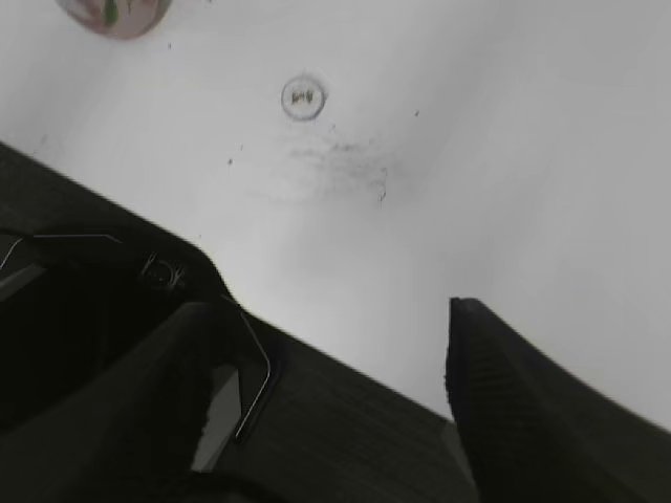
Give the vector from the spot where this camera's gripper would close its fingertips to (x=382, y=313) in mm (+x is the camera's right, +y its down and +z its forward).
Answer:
(33, 34, 249)

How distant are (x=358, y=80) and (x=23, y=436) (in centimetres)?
33.7

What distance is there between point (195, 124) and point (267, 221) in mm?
86

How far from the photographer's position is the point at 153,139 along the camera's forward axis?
14.41 inches

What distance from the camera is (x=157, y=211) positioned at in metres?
0.37

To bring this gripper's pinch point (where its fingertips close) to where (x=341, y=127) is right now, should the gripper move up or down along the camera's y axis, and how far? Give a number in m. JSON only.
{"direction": "up", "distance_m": 0.101}

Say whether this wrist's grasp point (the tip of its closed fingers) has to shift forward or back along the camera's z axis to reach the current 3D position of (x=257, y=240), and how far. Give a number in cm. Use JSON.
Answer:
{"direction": "forward", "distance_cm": 24.7}

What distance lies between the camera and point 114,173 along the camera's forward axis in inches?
14.37

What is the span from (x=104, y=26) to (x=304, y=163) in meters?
0.16

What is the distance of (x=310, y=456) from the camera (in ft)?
3.65

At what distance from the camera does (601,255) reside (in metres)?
0.38

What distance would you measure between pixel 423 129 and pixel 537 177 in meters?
0.09

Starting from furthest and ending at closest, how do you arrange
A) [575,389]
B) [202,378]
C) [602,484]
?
1. [202,378]
2. [575,389]
3. [602,484]

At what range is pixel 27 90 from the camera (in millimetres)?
363

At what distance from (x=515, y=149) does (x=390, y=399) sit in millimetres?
847

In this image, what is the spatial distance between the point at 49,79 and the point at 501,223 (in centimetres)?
33.6

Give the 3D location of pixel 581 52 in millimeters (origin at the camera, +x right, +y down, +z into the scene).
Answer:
(177, -130, 377)

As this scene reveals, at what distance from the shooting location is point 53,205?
1.04m

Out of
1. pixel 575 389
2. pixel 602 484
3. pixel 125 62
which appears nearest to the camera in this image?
pixel 602 484

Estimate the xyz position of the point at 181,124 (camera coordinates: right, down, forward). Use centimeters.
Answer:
(-11.1, -7.7, 36.7)

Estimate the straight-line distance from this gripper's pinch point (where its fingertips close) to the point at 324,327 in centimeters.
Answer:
25.2

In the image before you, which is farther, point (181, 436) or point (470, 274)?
point (470, 274)

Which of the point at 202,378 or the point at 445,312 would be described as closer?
the point at 202,378

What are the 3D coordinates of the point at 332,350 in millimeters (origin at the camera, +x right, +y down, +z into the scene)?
(-4, 85, 369)

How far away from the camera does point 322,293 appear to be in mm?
369

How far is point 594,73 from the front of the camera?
1.238ft
